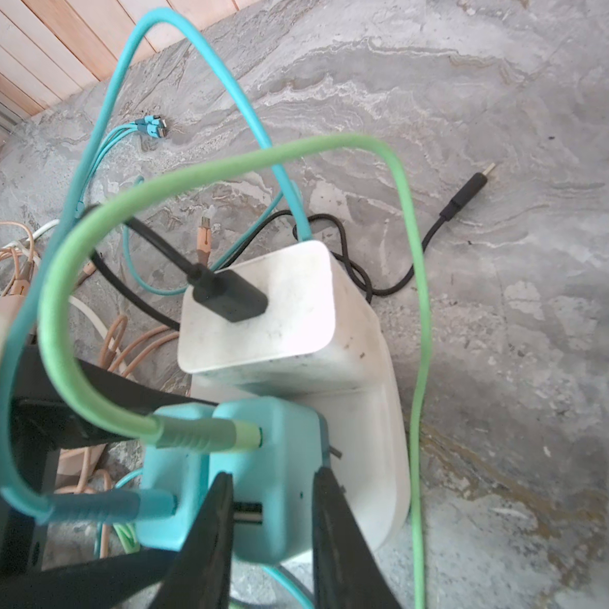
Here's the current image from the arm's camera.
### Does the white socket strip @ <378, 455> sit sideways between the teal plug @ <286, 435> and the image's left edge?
no

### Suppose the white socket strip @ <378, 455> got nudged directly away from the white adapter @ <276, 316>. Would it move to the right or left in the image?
right

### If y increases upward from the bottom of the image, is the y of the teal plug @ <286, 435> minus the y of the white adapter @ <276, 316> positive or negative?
negative

